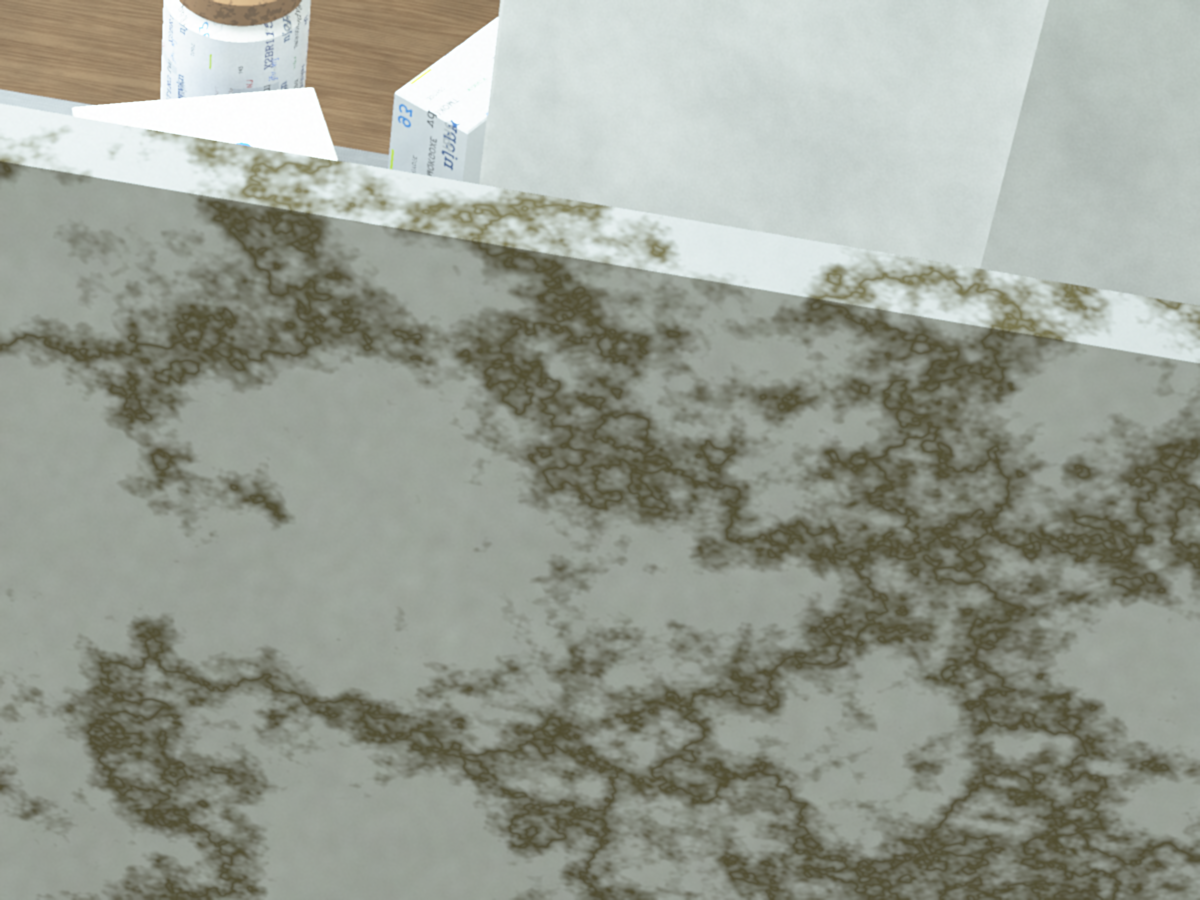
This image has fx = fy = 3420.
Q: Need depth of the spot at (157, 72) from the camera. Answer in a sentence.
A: From where the picture was taken, the spot at (157, 72) is about 8.7ft away.
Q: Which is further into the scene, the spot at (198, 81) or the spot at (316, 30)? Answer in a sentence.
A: Out of the spot at (198, 81) and the spot at (316, 30), the one further from the camera is the spot at (316, 30).
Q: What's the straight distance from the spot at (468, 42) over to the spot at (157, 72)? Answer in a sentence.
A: As the crow flies, the spot at (468, 42) to the spot at (157, 72) is 4.0ft.
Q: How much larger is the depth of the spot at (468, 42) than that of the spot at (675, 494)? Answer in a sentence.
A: Behind the spot at (675, 494), at a greater camera distance, sits the spot at (468, 42), by 2.1ft.
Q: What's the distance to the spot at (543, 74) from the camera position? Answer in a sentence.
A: In this image, the depth of the spot at (543, 74) is roughly 4.2ft.
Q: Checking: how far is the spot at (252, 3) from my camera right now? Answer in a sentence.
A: Measured from the camera, the spot at (252, 3) is 4.9ft away.
